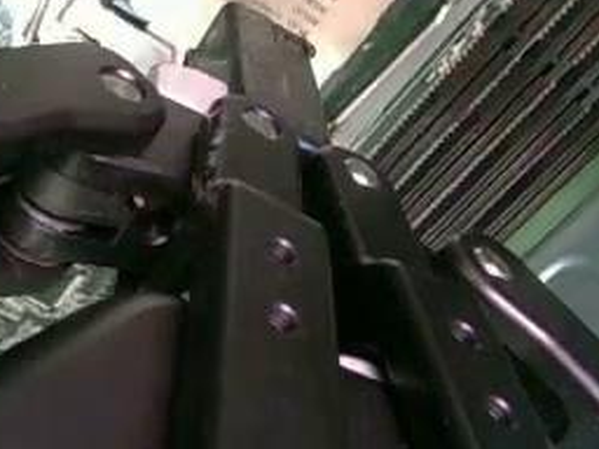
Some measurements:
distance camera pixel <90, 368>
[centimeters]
7.6 centimeters.

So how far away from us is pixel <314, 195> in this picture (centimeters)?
12.5 centimeters.

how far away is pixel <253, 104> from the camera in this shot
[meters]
0.127 meters.

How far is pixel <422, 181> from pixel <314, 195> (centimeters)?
8.9 centimeters.

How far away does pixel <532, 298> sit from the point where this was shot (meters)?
0.122 meters.

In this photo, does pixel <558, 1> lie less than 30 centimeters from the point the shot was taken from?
Yes.

